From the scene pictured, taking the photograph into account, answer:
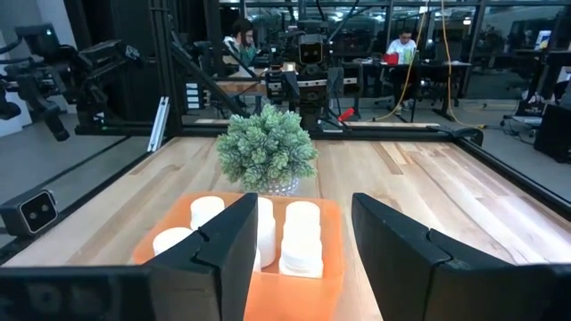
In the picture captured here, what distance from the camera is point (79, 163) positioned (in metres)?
2.721

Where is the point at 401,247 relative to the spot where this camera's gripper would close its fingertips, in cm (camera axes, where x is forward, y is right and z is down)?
(-3.7, 1.9, 0.3)

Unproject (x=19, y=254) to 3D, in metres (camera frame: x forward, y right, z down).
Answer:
(0.347, -0.319, 0.114)

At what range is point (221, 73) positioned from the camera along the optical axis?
85.80 inches

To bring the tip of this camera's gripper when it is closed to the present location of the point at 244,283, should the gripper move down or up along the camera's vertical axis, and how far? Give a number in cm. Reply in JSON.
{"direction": "down", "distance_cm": 1.7}

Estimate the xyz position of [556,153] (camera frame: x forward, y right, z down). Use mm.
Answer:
(2846, 2701, -65)

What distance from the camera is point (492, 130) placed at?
366.9cm

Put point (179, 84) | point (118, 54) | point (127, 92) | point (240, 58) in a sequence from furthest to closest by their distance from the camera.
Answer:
point (127, 92), point (240, 58), point (118, 54), point (179, 84)

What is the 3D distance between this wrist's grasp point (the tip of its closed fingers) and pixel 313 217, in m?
0.181

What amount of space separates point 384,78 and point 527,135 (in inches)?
72.02

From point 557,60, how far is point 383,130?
11.248 feet

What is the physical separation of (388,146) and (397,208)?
29.7 cm

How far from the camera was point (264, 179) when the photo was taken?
0.390m

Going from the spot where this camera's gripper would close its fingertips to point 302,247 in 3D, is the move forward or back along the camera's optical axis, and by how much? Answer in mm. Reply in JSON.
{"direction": "forward", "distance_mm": 133}

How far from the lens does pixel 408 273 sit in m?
0.069

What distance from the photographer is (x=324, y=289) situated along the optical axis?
0.744ft

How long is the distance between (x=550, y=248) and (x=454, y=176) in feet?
0.684

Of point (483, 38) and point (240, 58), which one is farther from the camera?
point (483, 38)

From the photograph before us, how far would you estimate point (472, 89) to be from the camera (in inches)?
154.02

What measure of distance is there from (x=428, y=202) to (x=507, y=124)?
4.129 meters

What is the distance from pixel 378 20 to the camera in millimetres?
3727

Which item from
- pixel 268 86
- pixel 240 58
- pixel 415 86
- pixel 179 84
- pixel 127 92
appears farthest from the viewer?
pixel 415 86

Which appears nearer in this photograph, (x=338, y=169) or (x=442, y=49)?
(x=338, y=169)

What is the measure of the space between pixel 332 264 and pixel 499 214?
33.3 cm

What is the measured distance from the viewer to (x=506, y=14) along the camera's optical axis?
3.559 m

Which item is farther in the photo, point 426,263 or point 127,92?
point 127,92

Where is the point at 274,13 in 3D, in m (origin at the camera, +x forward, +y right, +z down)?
(3.785, -0.118, -1.918)
